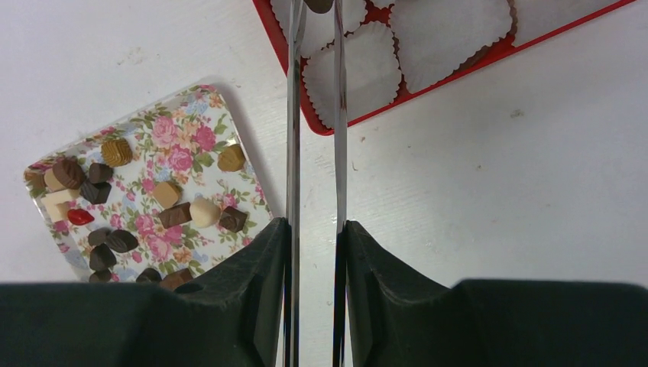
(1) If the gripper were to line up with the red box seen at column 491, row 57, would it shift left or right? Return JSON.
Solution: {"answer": "right"}
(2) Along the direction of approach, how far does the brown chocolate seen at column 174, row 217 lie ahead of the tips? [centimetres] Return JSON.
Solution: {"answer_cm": 12.1}
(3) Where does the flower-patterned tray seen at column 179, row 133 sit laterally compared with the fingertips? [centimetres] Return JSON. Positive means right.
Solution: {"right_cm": -14.7}
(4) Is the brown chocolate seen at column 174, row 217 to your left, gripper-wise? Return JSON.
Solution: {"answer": true}
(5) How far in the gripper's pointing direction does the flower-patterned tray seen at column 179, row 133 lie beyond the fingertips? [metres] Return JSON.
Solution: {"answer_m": 0.183}
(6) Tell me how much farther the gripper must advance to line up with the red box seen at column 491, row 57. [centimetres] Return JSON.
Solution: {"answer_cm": 14.9}
